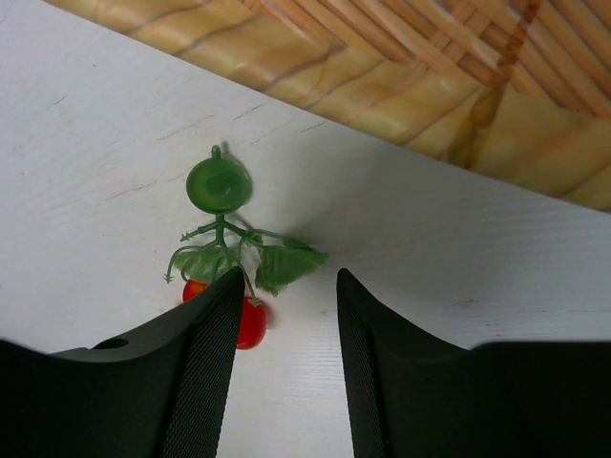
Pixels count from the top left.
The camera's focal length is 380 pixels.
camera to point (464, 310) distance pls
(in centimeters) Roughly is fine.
14 centimeters
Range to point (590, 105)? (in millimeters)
68 millimeters
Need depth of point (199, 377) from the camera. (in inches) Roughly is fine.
4 inches
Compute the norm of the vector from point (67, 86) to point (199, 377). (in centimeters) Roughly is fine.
13 centimeters
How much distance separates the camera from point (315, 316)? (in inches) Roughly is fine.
7 inches
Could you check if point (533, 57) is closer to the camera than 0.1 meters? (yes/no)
yes
